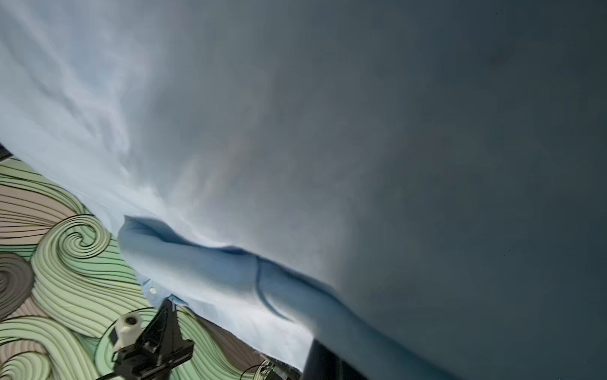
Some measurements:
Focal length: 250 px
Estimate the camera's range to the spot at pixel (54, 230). 725 mm
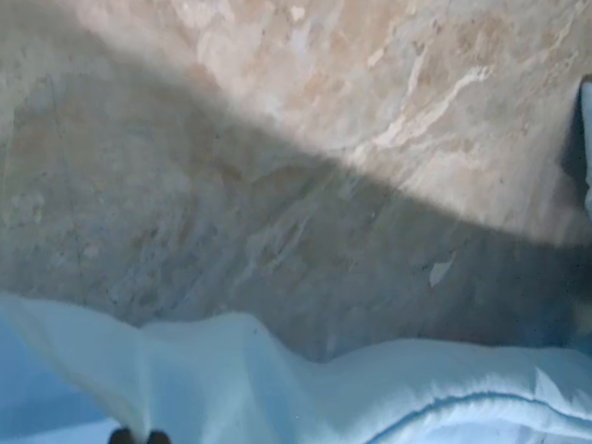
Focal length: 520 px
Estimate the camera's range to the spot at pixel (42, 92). 149 mm
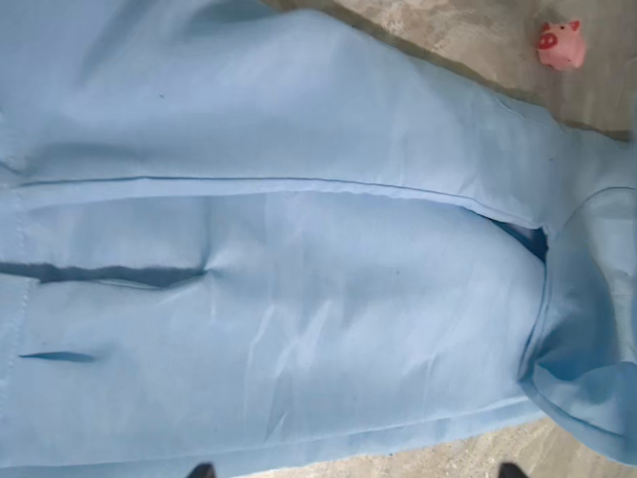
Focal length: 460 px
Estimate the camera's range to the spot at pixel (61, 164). 200 mm
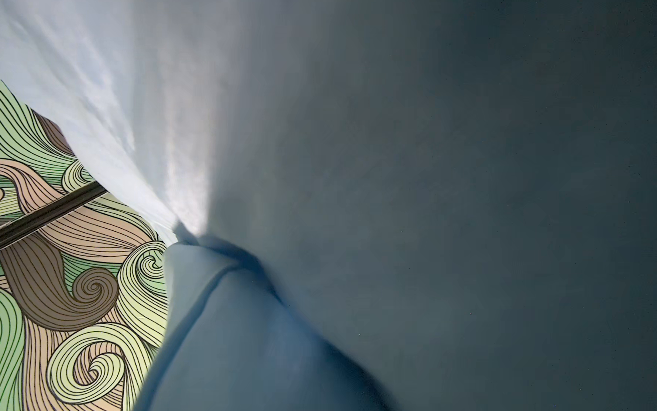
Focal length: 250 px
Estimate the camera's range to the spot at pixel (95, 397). 649 mm
